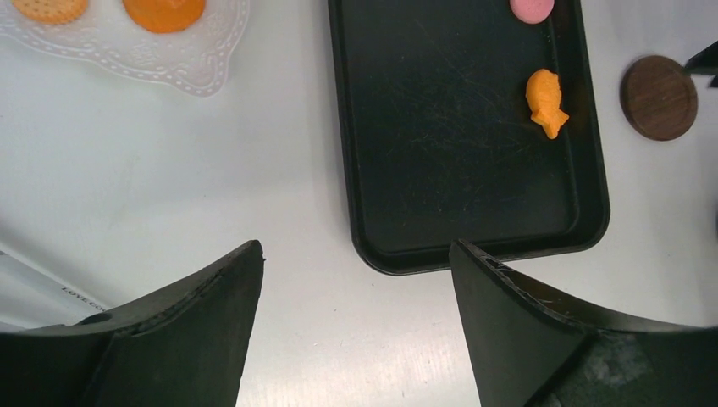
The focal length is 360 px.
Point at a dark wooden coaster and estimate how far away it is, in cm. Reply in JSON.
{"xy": [659, 97], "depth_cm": 37.5}
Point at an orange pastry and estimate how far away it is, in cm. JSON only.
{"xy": [542, 88], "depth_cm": 33.5}
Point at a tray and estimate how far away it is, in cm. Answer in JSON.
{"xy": [457, 171], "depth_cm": 33.2}
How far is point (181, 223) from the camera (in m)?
0.285
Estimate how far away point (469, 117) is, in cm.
33.8
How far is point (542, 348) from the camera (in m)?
0.075
